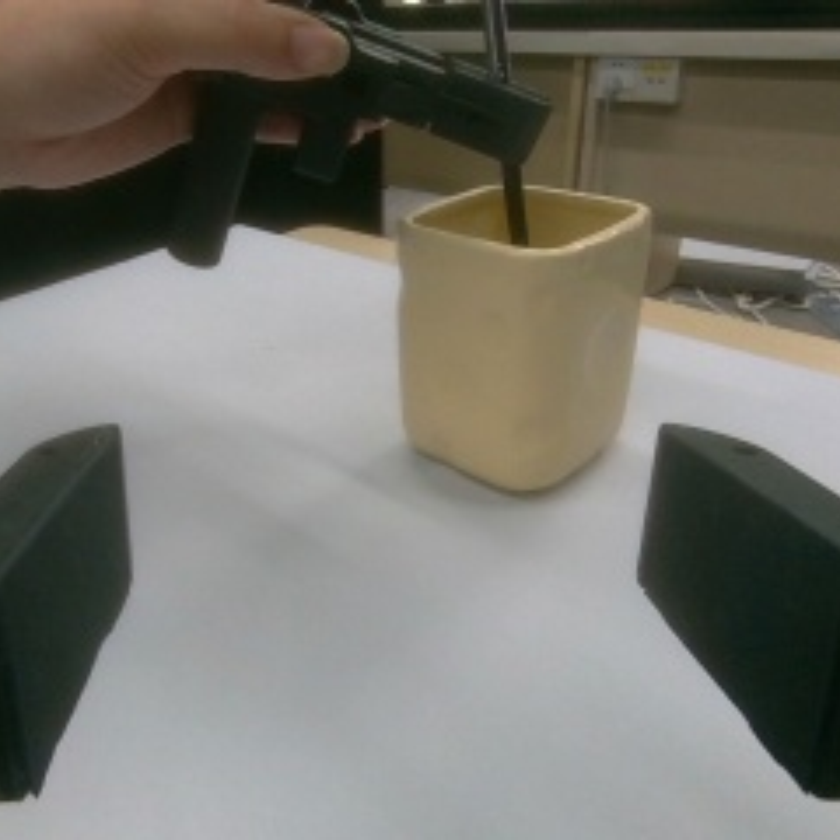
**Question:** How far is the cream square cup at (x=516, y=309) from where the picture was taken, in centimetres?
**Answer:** 28 cm from the camera.

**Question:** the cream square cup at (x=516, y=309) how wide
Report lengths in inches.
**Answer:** My estimate is 4 in.

